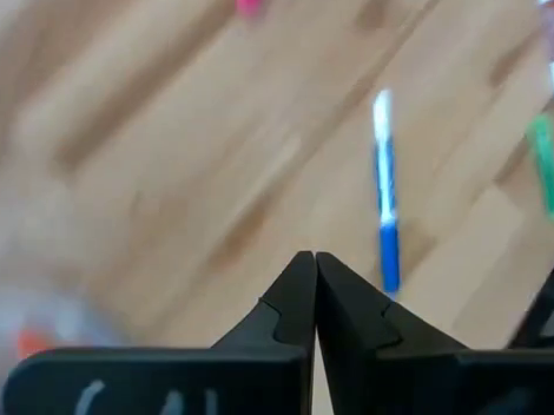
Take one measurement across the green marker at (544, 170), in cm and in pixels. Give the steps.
Actual size ≈ 8.6 cm
Endpoints: (539, 116), (550, 218)
Apparent size = √((550 - 539)² + (218 - 116)²) = 103 px
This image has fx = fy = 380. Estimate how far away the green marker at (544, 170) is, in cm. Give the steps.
Distance from the camera = focal length × actual size / apparent size = 380 × 8.6 / 103 = 31.7 cm
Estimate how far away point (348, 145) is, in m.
0.267
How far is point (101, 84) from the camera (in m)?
0.224
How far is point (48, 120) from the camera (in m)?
0.216
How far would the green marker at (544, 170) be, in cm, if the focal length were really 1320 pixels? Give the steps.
Distance from the camera = focal length × actual size / apparent size = 1320 × 8.6 / 103 = 110.2 cm
